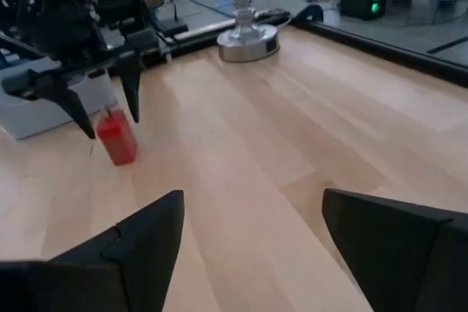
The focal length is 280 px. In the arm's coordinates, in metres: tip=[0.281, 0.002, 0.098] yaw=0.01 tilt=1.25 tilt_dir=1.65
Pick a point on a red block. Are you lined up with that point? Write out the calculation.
Red block: at (114, 133)
Where the gripper would land if it went straight down: below the picture
Gap right in the picture ≈ -0.165 m
Gap up in the picture ≈ 0.200 m
Picture right, in the arm's axes = (cos(yaw), sin(yaw)) = (cos(0.01), sin(0.01)) = (1.000, 0.010)
Picture up, in the arm's axes = (-sin(yaw), cos(yaw)) = (-0.010, 1.000)
Move = gap right × picture right + gap up × picture up = -0.165 × (1.000, 0.010) + 0.200 × (-0.010, 1.000) = (-0.167, 0.198) m
Goal = tip + move = (0.281, 0.002) + (-0.167, 0.198) = (0.114, 0.200) m
Distance to move = √((-0.167)² + 0.198²) = 0.259 m
Lined up (within 0.02 m)? 0.259 ≥ 0.02, so no
